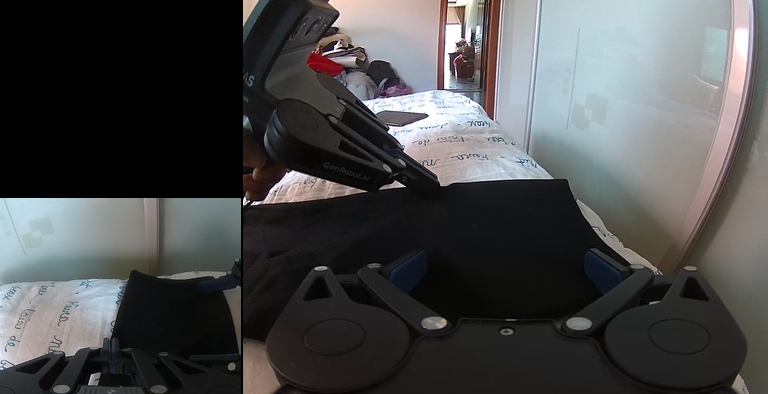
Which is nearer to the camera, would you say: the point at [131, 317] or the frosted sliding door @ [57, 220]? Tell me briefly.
Looks like the point at [131, 317].

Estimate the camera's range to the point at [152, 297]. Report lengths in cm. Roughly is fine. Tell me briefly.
Approximately 20 cm.

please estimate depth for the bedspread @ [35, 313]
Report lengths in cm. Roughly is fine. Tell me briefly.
Around 20 cm.

